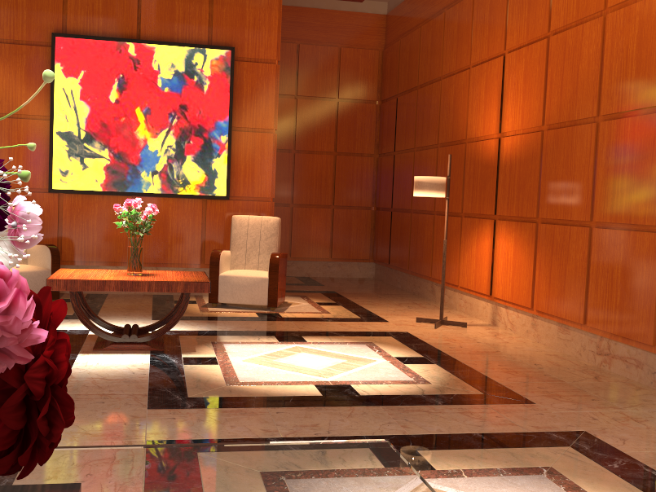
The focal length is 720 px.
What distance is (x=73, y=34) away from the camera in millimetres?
7746

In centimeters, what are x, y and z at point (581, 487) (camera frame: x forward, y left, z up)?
(313, -108, -103)

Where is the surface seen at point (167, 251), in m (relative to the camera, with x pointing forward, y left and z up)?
(8.22, 1.84, -0.06)

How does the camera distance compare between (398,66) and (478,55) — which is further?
(398,66)

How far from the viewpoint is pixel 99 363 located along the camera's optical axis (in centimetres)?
485

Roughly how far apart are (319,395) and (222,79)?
4861 millimetres

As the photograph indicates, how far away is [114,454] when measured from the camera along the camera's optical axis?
3.83 feet

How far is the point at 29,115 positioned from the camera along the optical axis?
779cm

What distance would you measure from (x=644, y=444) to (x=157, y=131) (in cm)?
599

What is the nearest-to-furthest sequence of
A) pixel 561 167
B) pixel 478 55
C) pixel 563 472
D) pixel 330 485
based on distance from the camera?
pixel 330 485
pixel 563 472
pixel 561 167
pixel 478 55

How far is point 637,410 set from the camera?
4387mm

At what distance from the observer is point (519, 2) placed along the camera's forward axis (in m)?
6.81

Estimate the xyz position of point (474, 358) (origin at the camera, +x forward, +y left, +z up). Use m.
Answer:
(5.62, -1.13, -0.87)

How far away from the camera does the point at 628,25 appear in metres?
5.25

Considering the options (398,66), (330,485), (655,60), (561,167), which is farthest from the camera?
(398,66)

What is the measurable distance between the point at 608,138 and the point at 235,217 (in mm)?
4011

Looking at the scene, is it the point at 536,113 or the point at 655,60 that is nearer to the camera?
the point at 655,60

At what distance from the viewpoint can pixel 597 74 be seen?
5.59 metres

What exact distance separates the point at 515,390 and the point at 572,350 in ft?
4.69

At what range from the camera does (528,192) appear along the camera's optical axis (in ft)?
21.5

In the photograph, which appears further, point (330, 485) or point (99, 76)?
point (99, 76)

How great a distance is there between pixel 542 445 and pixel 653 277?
1.85m

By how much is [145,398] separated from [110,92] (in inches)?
189
